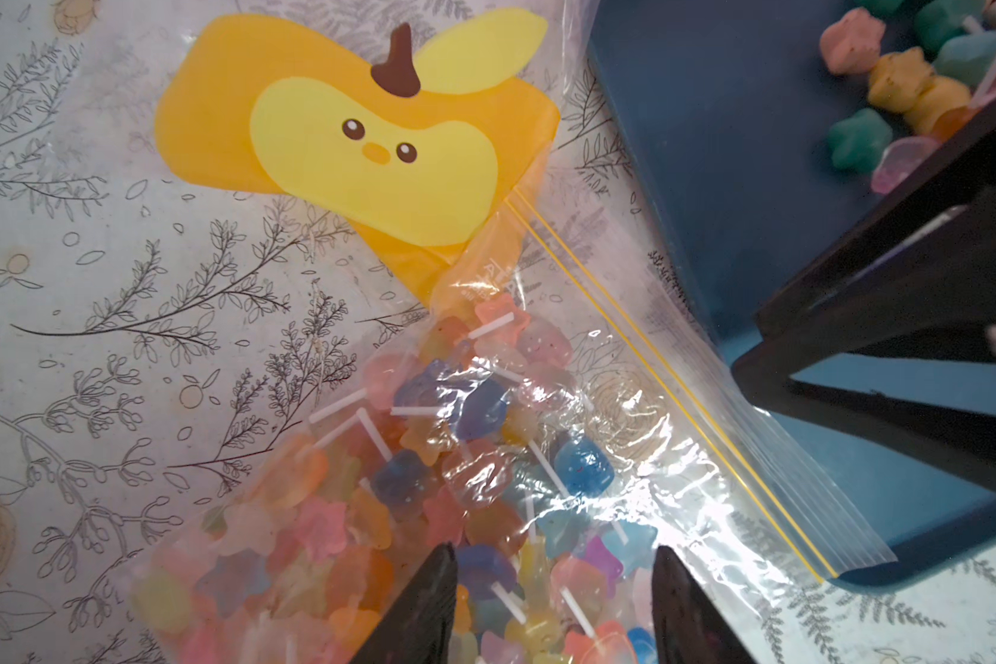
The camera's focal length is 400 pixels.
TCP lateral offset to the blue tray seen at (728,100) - right 0.074 m
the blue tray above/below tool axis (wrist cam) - up 0.094 m
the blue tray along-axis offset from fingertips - 0.134 m
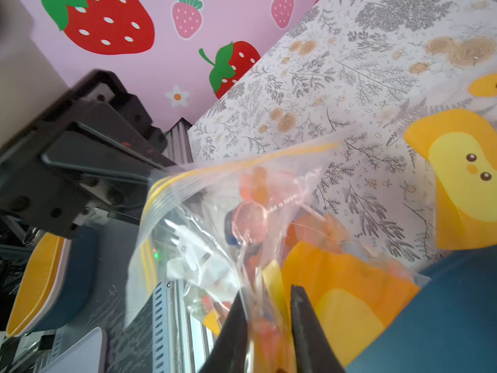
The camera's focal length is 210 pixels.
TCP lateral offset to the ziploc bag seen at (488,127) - right 0.206 m
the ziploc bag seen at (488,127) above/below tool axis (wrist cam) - up 0.043 m
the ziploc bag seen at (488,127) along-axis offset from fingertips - 0.138 m
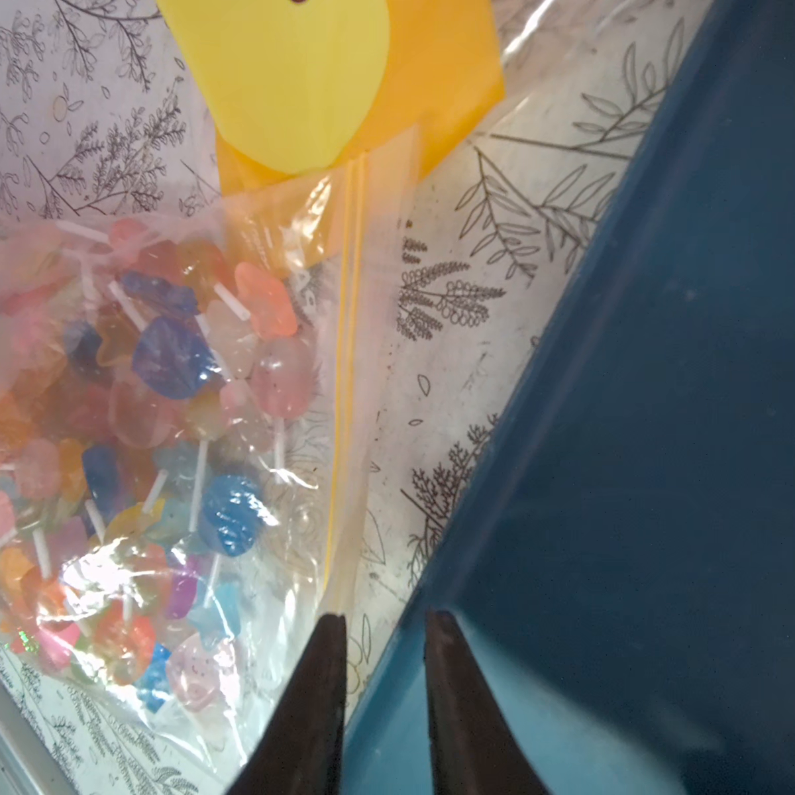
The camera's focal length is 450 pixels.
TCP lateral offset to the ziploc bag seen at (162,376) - left 0.068 m
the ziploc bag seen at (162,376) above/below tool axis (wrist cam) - up 0.030 m
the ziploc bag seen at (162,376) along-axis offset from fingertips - 0.060 m
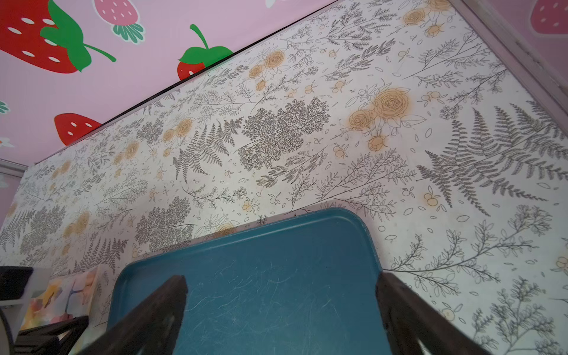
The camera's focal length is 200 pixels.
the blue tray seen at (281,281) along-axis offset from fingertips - 0.089 m
